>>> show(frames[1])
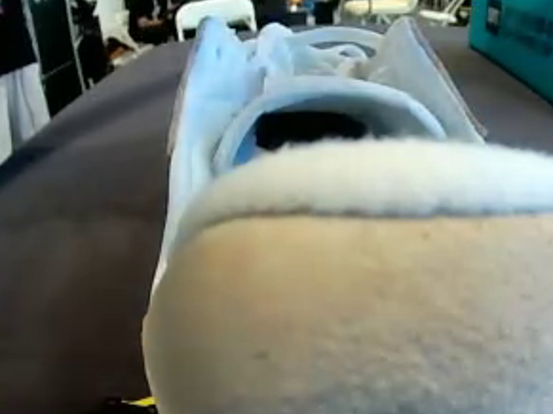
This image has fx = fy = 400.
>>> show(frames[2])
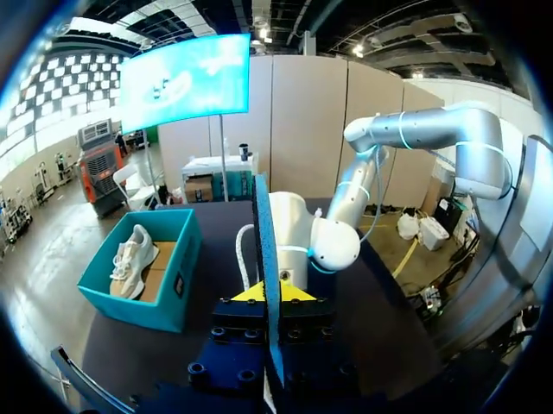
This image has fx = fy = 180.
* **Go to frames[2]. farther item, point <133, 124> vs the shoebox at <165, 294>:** Point <133, 124>
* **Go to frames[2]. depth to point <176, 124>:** 188.7 centimetres
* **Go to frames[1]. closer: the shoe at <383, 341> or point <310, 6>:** The shoe at <383, 341>
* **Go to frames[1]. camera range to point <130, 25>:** 364.7 centimetres
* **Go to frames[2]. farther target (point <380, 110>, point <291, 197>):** Point <380, 110>
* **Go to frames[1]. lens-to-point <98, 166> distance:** 33.5 centimetres
